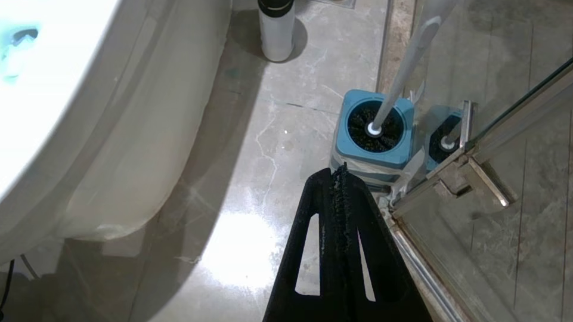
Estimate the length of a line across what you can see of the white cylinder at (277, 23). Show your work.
True size ≈ 5.8 cm
Opposite edges: (260, 23), (294, 23)
Apparent size = 294 - 260 = 34 px
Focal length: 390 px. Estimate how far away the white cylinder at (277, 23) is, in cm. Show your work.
Depth = focal length · true size / apparent size = 390 · 5.8 / 34 = 66.5 cm
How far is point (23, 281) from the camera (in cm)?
63.3
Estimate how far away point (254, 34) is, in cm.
75.4
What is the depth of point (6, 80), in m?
0.464
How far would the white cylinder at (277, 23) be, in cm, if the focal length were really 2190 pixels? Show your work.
Depth = focal length · true size / apparent size = 2190 · 5.8 / 34 = 373.6 cm
